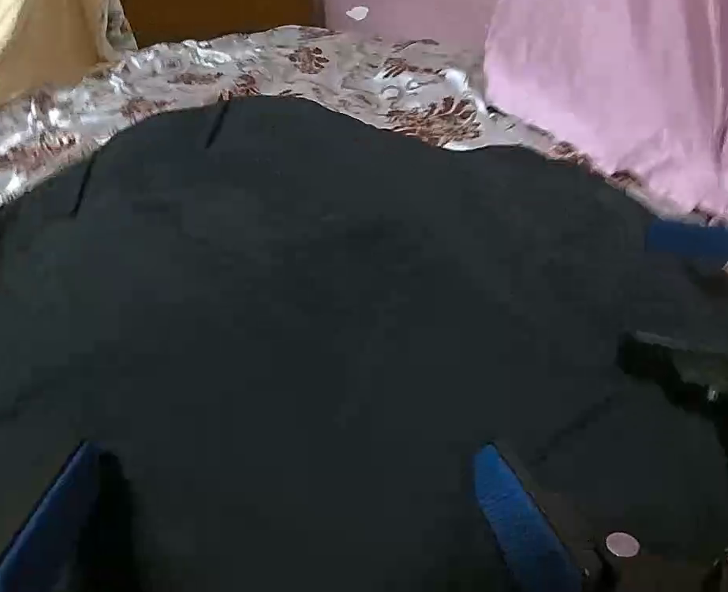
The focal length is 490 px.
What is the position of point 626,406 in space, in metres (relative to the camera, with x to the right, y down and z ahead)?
(0.094, 0.037, 0.151)

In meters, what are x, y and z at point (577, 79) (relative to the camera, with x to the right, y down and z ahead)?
(0.383, -0.370, 0.728)

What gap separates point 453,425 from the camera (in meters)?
0.13

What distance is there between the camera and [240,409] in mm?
123

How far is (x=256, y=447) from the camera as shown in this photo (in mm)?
116

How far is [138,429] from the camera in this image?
0.11 metres

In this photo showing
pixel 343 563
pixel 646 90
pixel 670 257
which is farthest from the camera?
pixel 646 90

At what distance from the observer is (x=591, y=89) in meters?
0.71

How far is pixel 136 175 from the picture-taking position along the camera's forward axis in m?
0.19

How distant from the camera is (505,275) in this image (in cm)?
18.6

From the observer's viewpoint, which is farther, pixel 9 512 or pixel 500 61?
pixel 500 61

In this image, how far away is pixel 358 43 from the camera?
1206 millimetres

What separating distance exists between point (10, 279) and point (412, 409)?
148mm

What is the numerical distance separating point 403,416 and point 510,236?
11.0 centimetres

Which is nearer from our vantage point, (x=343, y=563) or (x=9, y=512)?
(x=9, y=512)

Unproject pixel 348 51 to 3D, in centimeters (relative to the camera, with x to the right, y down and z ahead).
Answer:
(-2.1, -60.3, 109.8)

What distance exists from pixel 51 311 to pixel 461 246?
0.15 metres

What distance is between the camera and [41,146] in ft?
1.82

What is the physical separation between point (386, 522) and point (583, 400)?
0.09 m

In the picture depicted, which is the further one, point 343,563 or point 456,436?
point 456,436

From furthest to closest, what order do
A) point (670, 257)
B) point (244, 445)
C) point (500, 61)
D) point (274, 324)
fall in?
point (500, 61) → point (670, 257) → point (274, 324) → point (244, 445)

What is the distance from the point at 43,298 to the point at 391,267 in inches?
4.76

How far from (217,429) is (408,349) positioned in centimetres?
6.2
